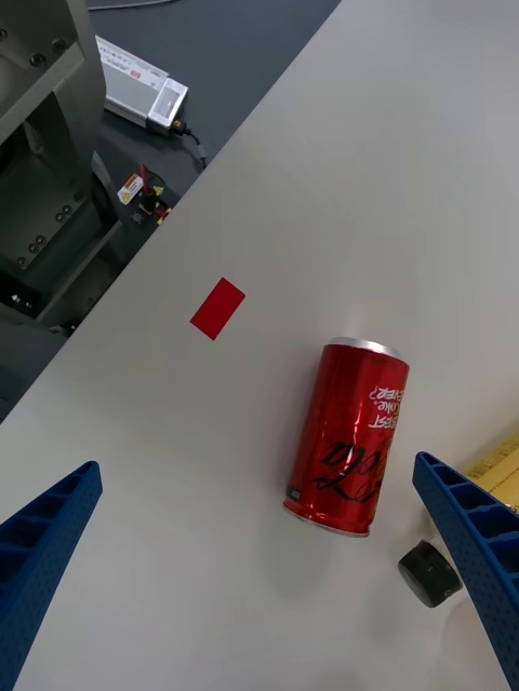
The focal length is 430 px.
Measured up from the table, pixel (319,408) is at 36 mm.
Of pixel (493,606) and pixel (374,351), pixel (493,606) is higher.
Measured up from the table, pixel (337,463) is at 50 mm.
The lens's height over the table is 262 mm.
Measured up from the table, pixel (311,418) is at 31 mm.
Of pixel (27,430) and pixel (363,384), pixel (363,384) is higher.
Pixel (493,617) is 181 mm above the table.
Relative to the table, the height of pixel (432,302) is 0 mm.
